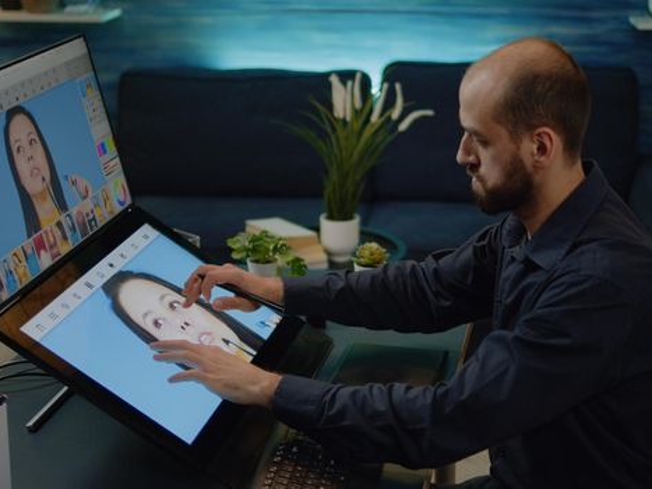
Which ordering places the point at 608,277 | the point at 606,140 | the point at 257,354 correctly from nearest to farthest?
the point at 608,277, the point at 257,354, the point at 606,140

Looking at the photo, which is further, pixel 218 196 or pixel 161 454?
pixel 218 196

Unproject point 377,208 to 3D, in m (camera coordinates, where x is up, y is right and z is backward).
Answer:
(0.13, 0.19, -4.11)

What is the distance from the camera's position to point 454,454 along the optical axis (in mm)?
1545

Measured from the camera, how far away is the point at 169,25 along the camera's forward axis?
15.0 feet

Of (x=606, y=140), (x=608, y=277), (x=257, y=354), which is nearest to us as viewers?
(x=608, y=277)

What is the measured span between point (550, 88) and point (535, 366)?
0.40 m

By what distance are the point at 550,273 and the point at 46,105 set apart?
84 cm

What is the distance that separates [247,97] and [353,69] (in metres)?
0.44

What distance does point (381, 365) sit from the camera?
1965mm

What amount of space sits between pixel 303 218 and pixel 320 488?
2.37 metres

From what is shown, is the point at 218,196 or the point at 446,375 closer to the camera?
the point at 446,375

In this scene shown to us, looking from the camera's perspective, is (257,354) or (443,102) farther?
(443,102)

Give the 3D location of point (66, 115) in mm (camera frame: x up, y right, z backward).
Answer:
(214, -430, -1872)

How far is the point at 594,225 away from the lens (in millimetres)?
1662

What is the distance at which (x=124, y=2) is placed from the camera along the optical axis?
4.58 m

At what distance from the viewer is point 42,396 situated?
1888 millimetres

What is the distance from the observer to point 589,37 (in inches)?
170

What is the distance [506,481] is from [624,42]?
293 centimetres

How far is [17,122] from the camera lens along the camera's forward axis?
173 centimetres

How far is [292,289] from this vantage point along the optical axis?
2.00 m

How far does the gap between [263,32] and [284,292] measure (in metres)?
2.68

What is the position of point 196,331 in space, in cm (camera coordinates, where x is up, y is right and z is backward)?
(-14, -21, -185)
